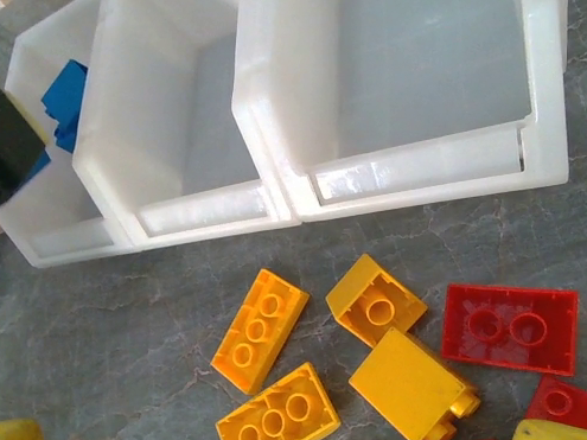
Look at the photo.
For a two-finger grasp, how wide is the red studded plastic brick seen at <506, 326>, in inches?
1.3 inches

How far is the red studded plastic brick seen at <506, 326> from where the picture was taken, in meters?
0.186 meters

